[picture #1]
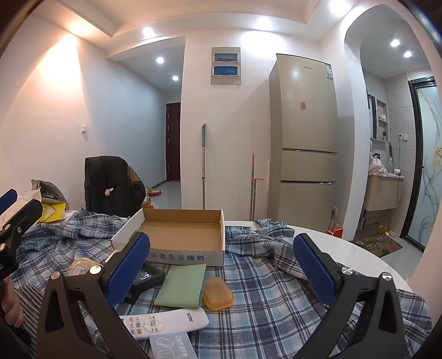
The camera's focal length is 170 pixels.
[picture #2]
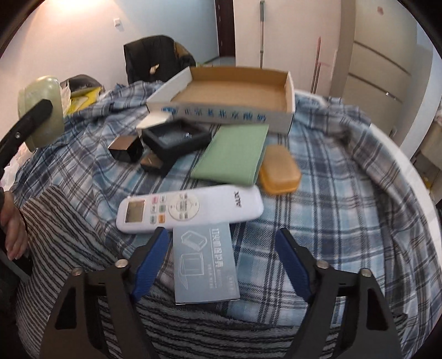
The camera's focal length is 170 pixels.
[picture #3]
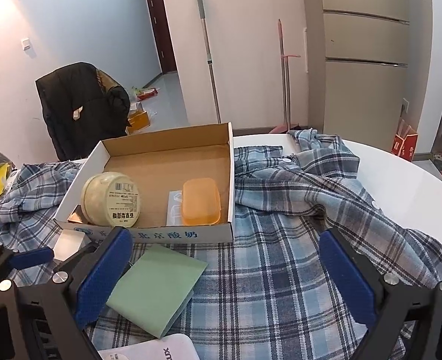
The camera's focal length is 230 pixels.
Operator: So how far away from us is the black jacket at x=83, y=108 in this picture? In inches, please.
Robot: It's roughly 47.6 inches from the lens.
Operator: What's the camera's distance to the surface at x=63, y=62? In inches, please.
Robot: Estimated at 65.0 inches.
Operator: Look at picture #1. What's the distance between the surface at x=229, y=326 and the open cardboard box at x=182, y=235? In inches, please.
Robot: Roughly 10.5 inches.
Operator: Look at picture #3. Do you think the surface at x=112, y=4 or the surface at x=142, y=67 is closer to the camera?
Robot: the surface at x=112, y=4
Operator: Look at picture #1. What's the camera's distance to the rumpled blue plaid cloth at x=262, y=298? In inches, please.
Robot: Maybe 8.5 inches.
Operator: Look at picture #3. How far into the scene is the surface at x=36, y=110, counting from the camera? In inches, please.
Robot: Approximately 56.1 inches.
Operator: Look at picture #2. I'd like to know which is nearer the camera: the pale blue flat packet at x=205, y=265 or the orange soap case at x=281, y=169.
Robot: Looks like the pale blue flat packet.
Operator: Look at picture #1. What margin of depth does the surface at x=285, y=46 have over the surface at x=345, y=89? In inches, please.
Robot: Estimated 9.5 inches.
